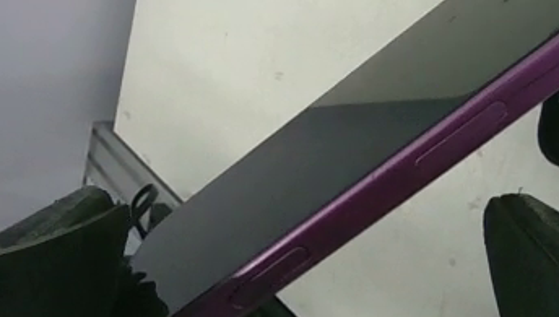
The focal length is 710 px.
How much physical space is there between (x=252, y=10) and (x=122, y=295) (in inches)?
15.70

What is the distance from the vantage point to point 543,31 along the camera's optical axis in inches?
4.22

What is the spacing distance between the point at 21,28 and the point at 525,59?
683mm

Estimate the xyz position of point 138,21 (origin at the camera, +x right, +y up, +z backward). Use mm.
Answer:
(-139, 137, -704)

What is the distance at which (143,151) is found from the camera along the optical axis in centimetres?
68.1

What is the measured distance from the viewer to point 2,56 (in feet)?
2.334

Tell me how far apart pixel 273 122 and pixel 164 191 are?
0.183 m

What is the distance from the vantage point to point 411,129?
0.116 metres

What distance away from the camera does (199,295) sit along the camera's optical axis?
0.126 meters

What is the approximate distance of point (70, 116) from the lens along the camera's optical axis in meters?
0.770

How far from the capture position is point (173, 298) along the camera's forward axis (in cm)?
13.3

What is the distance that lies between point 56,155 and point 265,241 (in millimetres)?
698

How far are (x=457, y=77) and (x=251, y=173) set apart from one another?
0.208 ft

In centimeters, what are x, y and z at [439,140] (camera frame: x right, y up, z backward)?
(2.5, 0.3, -11.0)

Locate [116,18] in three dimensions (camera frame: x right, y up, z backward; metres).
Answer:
(-0.173, 0.150, -0.754)

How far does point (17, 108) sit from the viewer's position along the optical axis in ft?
2.424

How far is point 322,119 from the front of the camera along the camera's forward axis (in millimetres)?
161

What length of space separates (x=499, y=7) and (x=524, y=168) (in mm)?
198
